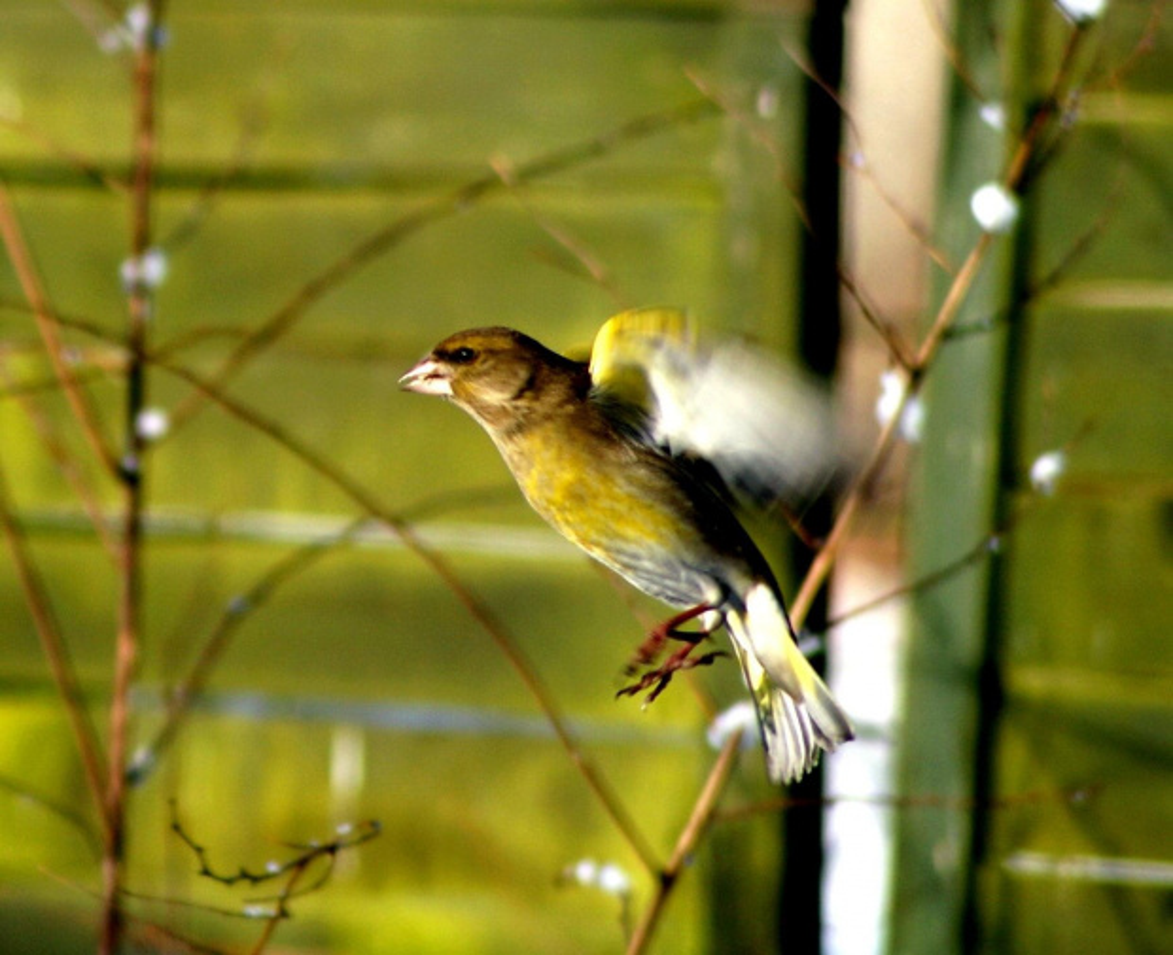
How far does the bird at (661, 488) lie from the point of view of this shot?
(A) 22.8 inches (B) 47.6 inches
A
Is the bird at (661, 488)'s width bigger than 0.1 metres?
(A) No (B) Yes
A
